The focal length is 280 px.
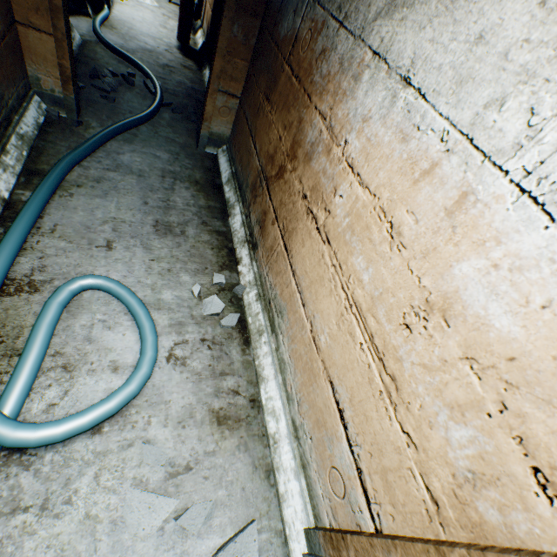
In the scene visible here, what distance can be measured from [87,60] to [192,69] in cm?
156

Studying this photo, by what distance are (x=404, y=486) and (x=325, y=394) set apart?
0.46 m

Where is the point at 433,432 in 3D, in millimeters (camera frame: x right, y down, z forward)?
(458, 456, 822)

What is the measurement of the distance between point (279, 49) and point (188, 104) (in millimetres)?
2154

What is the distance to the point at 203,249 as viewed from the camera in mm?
2277

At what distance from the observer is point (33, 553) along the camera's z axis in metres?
1.06

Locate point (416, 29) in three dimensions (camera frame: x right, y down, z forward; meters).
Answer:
(0.47, -0.85, 0.95)

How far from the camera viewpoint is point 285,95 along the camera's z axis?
1.85 m

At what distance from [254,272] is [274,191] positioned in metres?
0.62

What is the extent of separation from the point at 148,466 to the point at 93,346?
0.69 metres

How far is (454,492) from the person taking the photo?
761 mm

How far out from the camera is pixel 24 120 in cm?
218

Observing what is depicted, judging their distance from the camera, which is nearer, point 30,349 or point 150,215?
point 30,349

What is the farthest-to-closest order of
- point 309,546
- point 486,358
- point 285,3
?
point 285,3
point 309,546
point 486,358

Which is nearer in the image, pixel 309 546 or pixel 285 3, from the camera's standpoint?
pixel 309 546

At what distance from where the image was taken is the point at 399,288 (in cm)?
95

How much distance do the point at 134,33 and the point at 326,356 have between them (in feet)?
18.6

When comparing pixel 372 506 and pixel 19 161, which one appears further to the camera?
pixel 19 161

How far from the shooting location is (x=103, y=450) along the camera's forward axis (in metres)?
1.31

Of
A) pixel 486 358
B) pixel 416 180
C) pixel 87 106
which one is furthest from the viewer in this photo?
pixel 87 106

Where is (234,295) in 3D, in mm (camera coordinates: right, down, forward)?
(-336, 130, 2127)

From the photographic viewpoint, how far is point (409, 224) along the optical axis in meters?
0.93

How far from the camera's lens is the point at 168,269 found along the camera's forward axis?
2.04m
